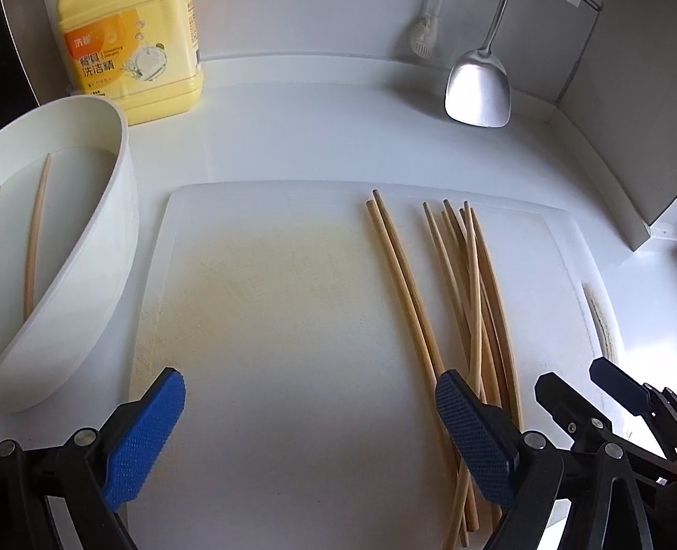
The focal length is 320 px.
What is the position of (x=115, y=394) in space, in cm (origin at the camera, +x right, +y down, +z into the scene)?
(-13.3, 7.2, 14.9)

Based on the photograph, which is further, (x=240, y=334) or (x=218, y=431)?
(x=240, y=334)

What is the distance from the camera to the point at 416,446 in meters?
0.155

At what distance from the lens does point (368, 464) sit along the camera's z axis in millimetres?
148

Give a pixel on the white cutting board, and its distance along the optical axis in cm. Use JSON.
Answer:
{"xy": [290, 299], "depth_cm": 19.0}

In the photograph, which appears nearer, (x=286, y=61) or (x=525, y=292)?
(x=525, y=292)

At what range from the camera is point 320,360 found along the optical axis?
174 millimetres

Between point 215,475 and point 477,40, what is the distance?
1.702 feet

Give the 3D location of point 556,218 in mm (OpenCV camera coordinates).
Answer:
(226, -59, 274)

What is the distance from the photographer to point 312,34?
1.010ft

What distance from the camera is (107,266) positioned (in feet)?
0.476

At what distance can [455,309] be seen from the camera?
0.199 metres

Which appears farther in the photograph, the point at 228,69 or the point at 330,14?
the point at 228,69

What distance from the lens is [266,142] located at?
0.277 metres

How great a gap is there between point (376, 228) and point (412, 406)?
12.2cm

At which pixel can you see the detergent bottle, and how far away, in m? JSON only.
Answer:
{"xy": [138, 36], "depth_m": 0.193}

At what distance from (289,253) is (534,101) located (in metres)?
0.480

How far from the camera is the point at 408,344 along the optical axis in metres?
0.184

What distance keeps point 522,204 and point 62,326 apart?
0.367 metres
